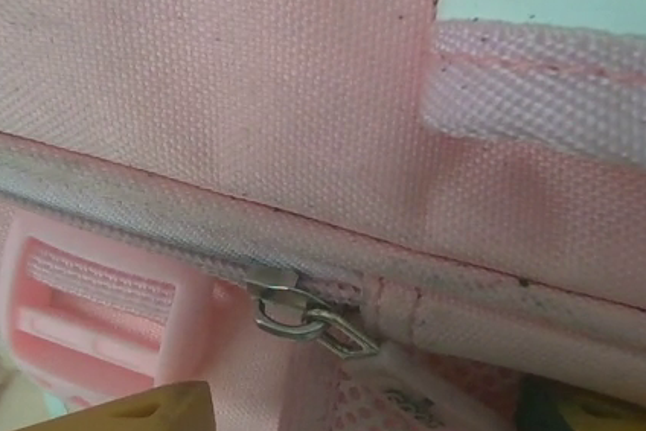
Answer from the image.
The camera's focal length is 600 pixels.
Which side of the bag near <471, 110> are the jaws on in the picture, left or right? left
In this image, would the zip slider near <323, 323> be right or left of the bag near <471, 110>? left
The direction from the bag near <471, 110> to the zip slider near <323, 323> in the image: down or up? down
